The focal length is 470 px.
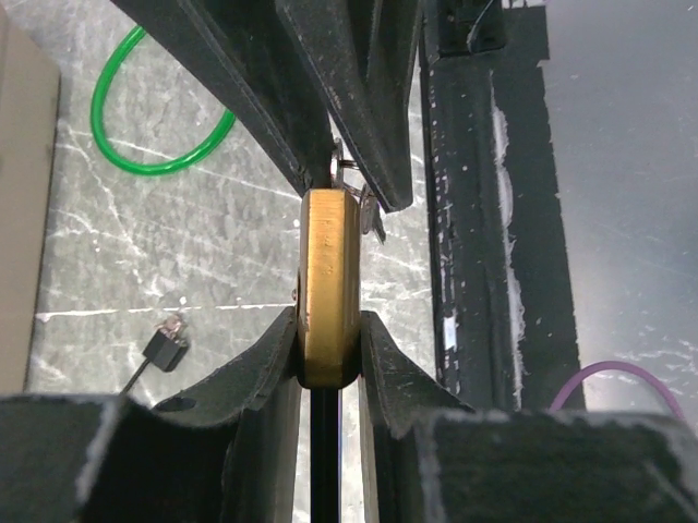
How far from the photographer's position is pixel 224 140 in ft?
1.726

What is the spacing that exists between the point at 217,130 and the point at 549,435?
21.13 inches

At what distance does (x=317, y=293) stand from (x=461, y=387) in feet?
1.171

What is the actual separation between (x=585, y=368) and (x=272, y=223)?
1.080 feet

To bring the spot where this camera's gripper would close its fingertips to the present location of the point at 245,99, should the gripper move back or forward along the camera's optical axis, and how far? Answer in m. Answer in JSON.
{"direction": "back", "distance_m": 0.034}

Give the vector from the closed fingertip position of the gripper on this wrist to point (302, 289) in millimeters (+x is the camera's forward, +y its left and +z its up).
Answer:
(-43, 6, 12)

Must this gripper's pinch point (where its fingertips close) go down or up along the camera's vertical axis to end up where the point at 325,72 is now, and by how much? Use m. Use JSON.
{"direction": "up", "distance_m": 0.061}

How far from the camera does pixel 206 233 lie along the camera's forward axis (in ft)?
1.652

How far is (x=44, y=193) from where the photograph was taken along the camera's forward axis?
0.534 m

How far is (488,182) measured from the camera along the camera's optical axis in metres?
0.464

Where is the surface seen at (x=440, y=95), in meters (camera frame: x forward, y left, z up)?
(0.494, -0.096, 0.175)

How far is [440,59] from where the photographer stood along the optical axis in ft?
1.646

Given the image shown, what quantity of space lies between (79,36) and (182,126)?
8.17 inches

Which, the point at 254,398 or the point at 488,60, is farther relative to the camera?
the point at 488,60

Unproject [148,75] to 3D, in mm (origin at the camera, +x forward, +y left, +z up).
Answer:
(563, 239, 222)

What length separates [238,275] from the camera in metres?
0.487

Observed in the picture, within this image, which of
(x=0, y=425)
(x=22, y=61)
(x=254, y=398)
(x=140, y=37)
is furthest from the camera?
(x=140, y=37)

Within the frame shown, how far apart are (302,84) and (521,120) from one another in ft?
1.322

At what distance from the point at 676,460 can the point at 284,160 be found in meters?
0.110

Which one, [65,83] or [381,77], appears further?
[65,83]

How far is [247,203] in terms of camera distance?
0.504m

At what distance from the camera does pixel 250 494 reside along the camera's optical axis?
6.1 centimetres

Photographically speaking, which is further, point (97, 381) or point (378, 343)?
point (97, 381)

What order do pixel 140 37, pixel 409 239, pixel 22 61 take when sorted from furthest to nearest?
1. pixel 140 37
2. pixel 22 61
3. pixel 409 239

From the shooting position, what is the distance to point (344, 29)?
0.102 m

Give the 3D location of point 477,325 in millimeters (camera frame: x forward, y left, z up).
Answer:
(436, -119, -59)

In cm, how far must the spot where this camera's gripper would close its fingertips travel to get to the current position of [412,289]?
31.3
